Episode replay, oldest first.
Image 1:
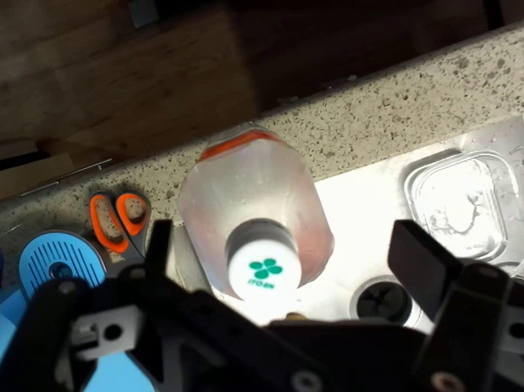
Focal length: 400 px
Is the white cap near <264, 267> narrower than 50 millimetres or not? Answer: Yes
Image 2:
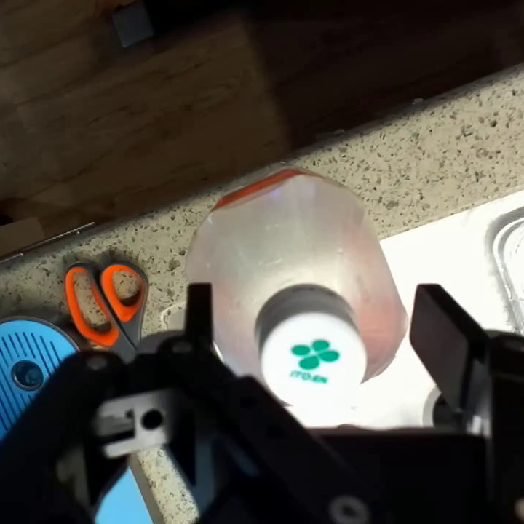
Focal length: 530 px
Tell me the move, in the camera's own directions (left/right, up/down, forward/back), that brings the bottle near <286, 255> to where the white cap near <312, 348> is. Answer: 2 millimetres right, 25 millimetres down and 37 millimetres back
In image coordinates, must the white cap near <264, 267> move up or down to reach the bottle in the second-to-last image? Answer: Up
